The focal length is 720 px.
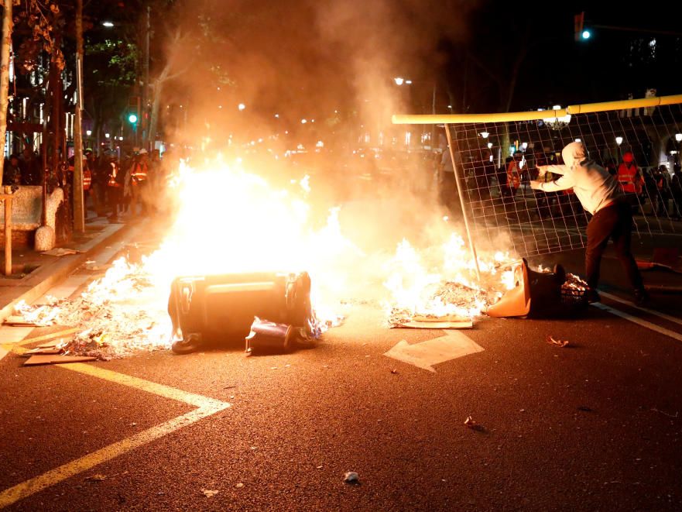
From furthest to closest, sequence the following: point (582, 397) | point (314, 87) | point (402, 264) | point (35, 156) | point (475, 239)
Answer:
point (314, 87), point (35, 156), point (475, 239), point (402, 264), point (582, 397)

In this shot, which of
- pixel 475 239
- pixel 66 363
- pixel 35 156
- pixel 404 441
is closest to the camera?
pixel 404 441

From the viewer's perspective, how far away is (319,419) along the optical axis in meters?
4.45

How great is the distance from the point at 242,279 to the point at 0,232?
7463 millimetres

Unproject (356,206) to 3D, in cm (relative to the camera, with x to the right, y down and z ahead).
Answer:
(46, -146, 2117)

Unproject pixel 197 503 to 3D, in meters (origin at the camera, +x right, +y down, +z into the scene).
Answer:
(-0.67, 1.15, 3.36)

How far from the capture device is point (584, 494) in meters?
3.44

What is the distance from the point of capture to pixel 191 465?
3.76 metres

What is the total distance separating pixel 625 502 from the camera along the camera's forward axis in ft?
11.0

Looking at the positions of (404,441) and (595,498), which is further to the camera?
(404,441)

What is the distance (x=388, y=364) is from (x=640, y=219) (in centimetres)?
1689

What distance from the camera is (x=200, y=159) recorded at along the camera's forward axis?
18.7 meters

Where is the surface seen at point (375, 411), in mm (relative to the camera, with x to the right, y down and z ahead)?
(218, 995, 4590)

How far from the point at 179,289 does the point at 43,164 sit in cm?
766

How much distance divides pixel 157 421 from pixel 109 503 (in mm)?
1056

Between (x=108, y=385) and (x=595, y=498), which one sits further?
(x=108, y=385)

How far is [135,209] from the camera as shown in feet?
65.0

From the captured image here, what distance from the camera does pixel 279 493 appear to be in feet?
11.4

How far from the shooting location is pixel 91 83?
33816mm

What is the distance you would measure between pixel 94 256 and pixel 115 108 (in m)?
32.0

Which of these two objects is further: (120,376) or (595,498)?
(120,376)

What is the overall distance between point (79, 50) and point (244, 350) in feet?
34.0

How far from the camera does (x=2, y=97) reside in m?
9.12
